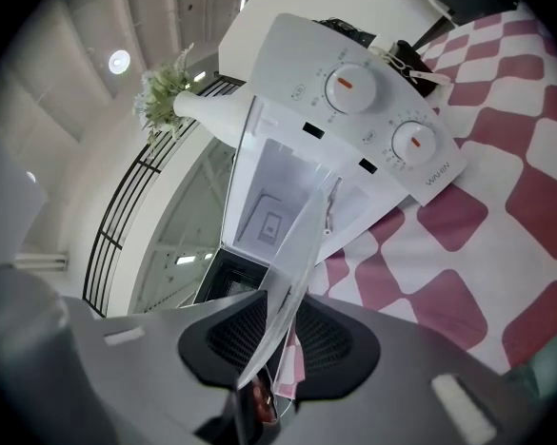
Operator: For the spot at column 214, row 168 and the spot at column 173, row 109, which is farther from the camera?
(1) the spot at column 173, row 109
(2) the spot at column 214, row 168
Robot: 2
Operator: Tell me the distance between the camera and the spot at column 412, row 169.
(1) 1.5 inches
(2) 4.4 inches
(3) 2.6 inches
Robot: 2
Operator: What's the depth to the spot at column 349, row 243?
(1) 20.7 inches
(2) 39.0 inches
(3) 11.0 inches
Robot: 3
